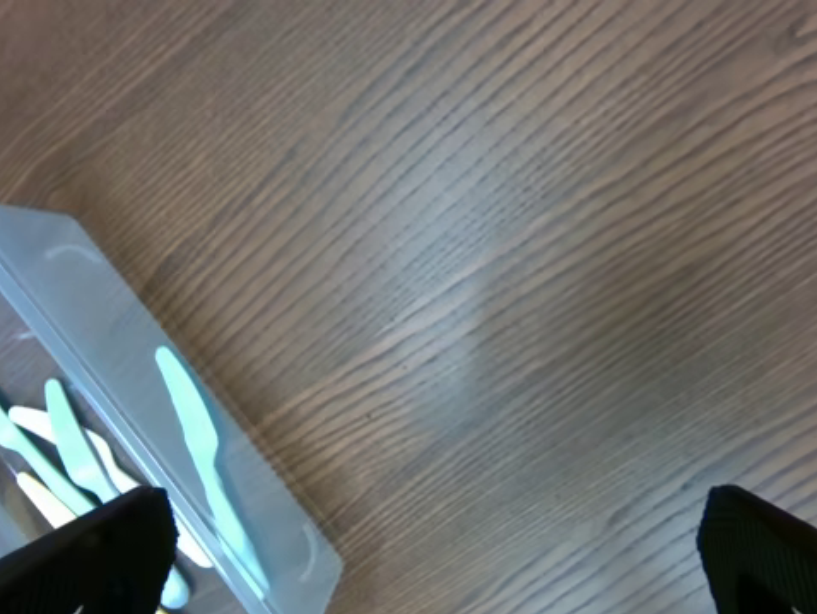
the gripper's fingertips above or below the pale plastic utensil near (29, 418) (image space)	Below
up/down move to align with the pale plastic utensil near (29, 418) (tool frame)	Down by 15.3 cm
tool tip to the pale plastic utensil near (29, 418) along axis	23.5 cm
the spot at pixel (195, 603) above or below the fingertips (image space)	Below
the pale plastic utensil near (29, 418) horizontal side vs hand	Left
